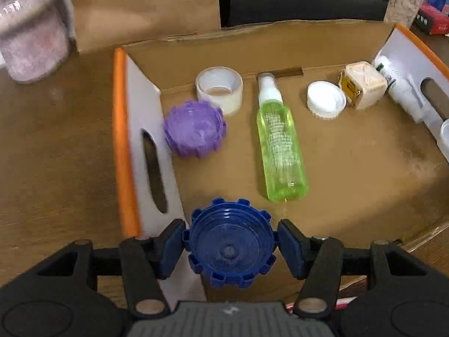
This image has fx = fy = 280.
<question>Locate the green spray bottle in 3D relative to the camera. Output x, y, z in cm, where the axes are x right, y down, z forward.</question>
<answer>[3.6, -0.5, 21.0]</answer>
<question>camera frame is x right, y down, z forward. where is the white tube, in cm?</question>
<answer>[19.7, -8.0, 27.1]</answer>
<question>What is the camera-relative position of the tape roll, in cm, with the axes x right, y down, z forward?</question>
<answer>[-1.3, -6.5, 26.2]</answer>
